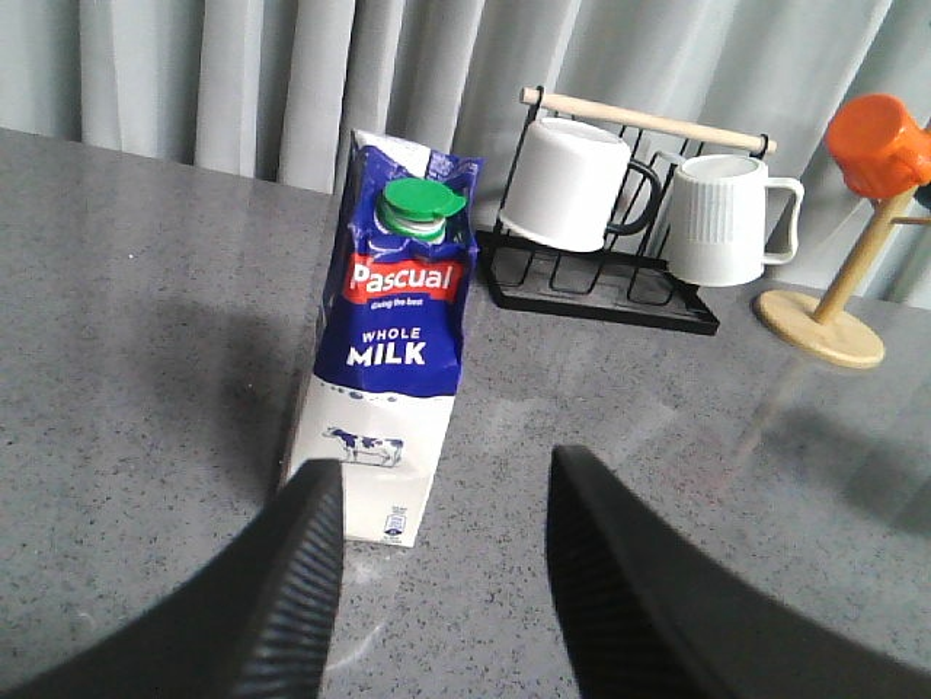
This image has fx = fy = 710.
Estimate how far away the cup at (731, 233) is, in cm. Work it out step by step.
Actual size: about 11.5 cm
Endpoints: (730, 285), (733, 155)
Size in pixels = sqrt((733 - 730)^2 + (285 - 155)^2) = 130 px
Distance from the camera = focal length * actual size / size in pixels = 710 * 11.5 / 130 = 62.8 cm
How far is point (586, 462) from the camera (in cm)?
10.9
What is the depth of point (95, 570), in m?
0.33
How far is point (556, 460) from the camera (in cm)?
11.2
